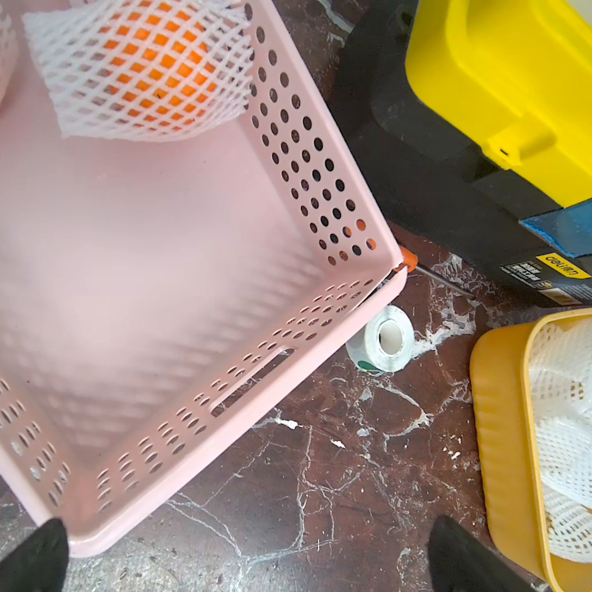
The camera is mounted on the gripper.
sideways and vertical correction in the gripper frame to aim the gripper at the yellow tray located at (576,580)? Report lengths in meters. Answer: The alignment correction needed for the yellow tray located at (576,580) in the gripper frame is 0.302 meters to the right and 0.259 meters down.
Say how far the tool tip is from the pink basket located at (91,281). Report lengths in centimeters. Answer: About 20.6 centimeters from the pink basket located at (91,281).
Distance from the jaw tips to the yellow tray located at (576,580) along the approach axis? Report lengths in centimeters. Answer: Around 13.7 centimeters forward.
